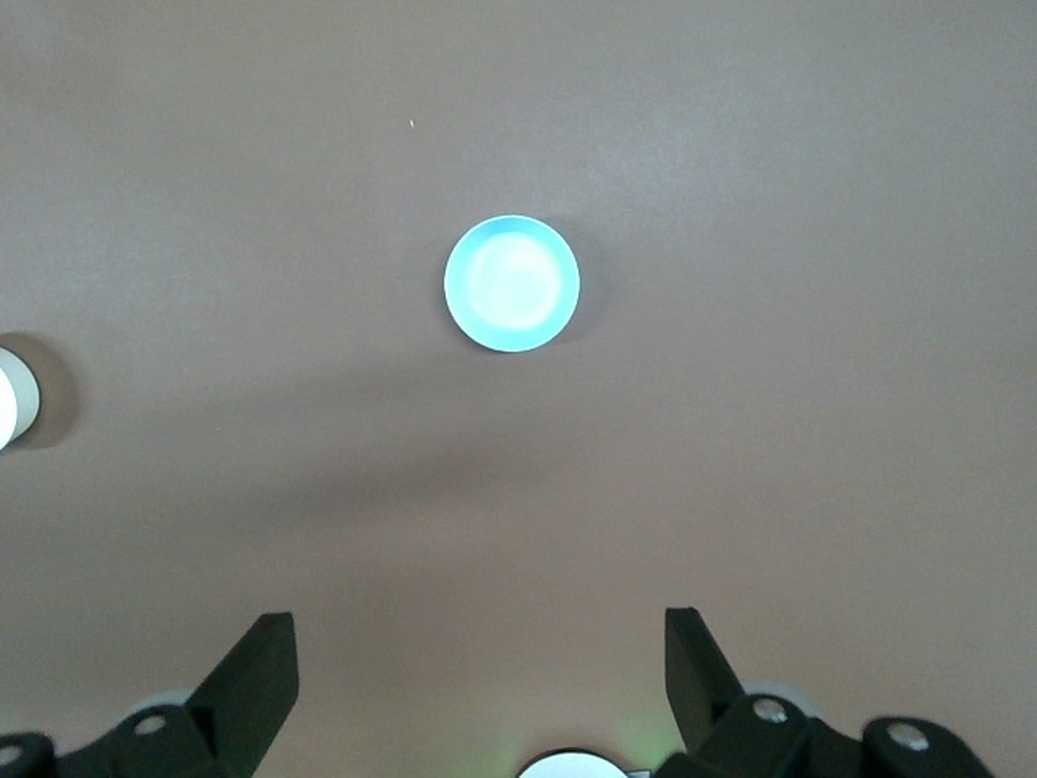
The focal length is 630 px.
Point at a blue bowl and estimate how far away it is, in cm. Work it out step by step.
Pixel: (511, 282)
Endpoints: (443, 284), (579, 284)
Apparent size = 579 − 443 = 136 px
Actual size ≈ 12.3 cm
Distance from the camera = focal length × actual size ÷ apparent size = 630 × 12.3 ÷ 136 = 57.0 cm
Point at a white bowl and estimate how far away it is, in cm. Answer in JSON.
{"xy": [15, 415], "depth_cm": 58.9}
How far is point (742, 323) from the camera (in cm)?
59.9
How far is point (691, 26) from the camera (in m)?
0.546
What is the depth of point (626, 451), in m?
0.629
